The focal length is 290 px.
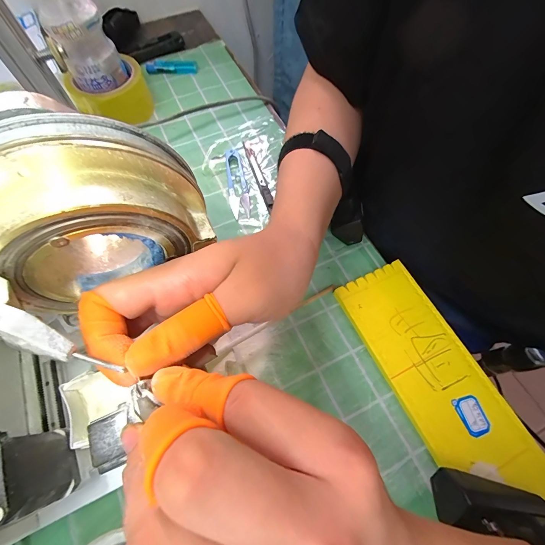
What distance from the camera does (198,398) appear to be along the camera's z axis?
0.114 meters

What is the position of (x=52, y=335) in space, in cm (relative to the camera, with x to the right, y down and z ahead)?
(-9.2, 2.7, 12.0)

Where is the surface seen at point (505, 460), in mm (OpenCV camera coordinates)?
(189, 153, 232)

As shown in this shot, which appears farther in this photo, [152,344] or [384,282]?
[384,282]

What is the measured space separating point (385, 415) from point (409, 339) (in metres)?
0.072

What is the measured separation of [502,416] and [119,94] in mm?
536

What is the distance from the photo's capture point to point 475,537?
5.94 inches

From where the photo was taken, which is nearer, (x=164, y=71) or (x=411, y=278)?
(x=411, y=278)

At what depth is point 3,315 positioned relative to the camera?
0.373ft

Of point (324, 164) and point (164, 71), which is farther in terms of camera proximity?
point (164, 71)

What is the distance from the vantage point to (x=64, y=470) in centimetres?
18.6

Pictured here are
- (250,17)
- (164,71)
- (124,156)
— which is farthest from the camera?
(250,17)

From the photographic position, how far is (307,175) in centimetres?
23.0

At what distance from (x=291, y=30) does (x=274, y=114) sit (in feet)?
0.904

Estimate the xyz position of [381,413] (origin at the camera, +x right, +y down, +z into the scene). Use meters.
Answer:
(0.098, 0.127, 0.256)

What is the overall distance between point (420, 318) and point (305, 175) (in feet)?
0.583

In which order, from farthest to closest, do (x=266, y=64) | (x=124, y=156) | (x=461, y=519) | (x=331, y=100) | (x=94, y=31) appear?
(x=266, y=64) → (x=94, y=31) → (x=331, y=100) → (x=461, y=519) → (x=124, y=156)

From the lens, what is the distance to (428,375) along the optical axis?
0.851ft

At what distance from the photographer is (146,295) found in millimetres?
144

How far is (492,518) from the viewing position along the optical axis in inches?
6.97

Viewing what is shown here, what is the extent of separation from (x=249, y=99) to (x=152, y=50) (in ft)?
0.637

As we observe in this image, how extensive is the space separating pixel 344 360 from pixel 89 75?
44.7 cm

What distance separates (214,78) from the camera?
1.470 ft
